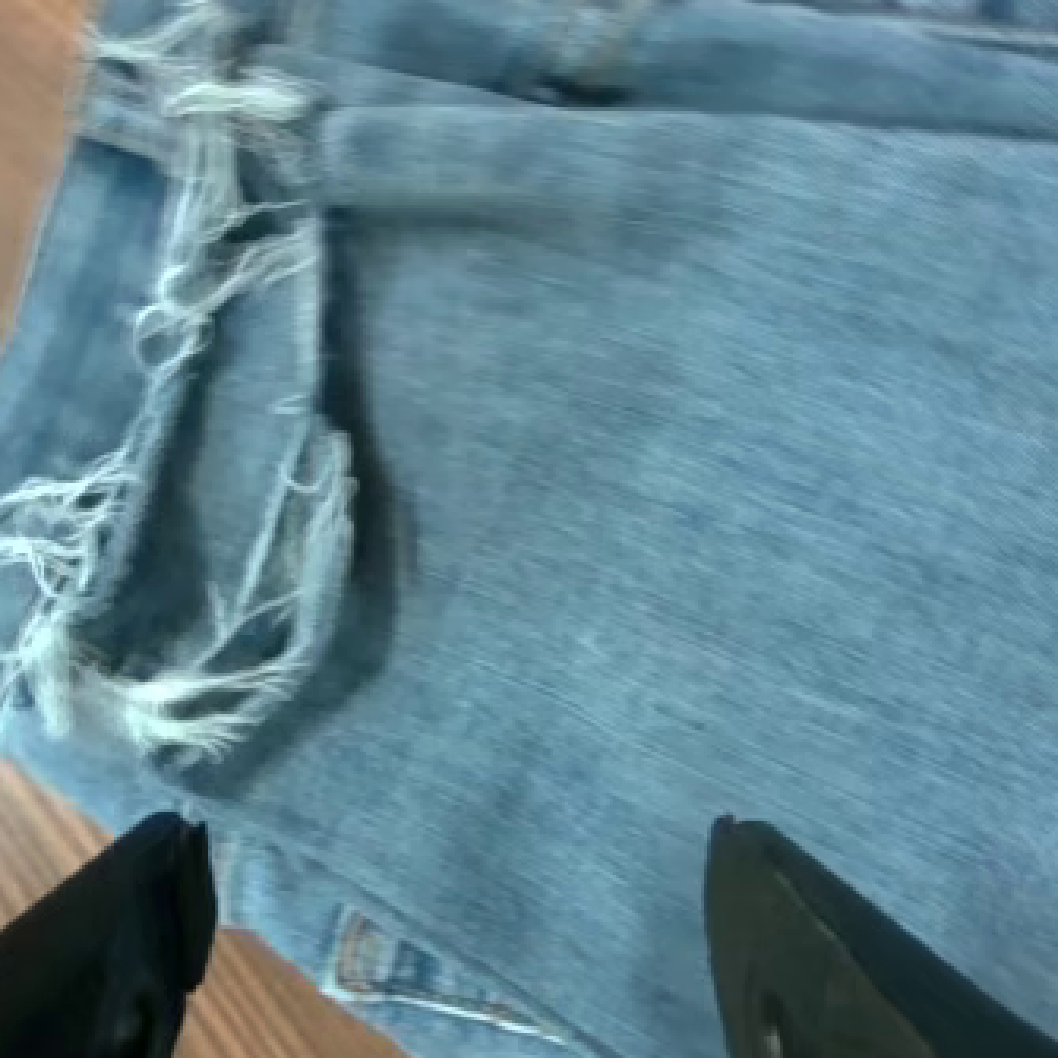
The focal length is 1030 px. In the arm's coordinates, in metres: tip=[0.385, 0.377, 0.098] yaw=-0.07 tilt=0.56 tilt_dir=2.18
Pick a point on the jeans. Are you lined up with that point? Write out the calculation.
Jeans: pixel (731, 393)
Spot straight below the gripper: (662, 676)
Error right in the picture ~ 0.012 m
Error up in the picture ~ 0.051 m
Picture right, in the arm's axes = (cos(yaw), sin(yaw)) = (cos(-0.07), sin(-0.07)) = (0.998, -0.070)
Picture up, in the arm's axes = (-sin(yaw), cos(yaw)) = (0.070, 0.998)
Move = error right * picture right + error up * picture up = 0.012 * (0.998, -0.070) + 0.051 * (0.070, 0.998) = (0.016, 0.050) m
Target = tip + move = (0.385, 0.377) + (0.016, 0.050) = (0.401, 0.427) m
Distance to move = sqrt(0.016**2 + 0.050**2) = 0.052 m
Lined up (within 0.02 m)? 0.052 >= 0.02, so no
